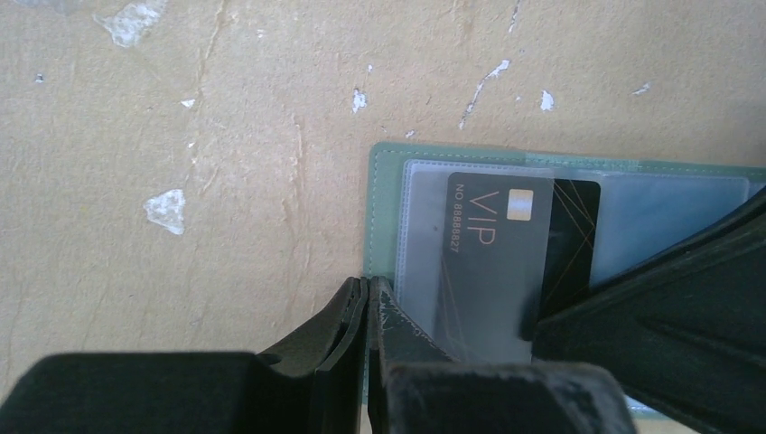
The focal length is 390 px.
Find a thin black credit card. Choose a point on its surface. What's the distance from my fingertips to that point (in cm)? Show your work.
Where the fingertips would meet: at (368, 286), depth ~ 14.8 cm
Thin black credit card: at (517, 234), depth ~ 15.2 cm
Forward = object depth - fingertip depth = 15.2 - 14.8 = 0.4 cm
Right of the fingertips ~ 5.8 cm
Down from the fingertips ~ -2.0 cm
Total distance = sqrt(forward**2 + right**2 + down**2) = sqrt(0.4**2 + 5.8**2 + (-2.0)**2) = 6.1 cm
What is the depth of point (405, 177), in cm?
14.9
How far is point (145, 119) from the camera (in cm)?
14.5
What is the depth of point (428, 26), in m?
0.143
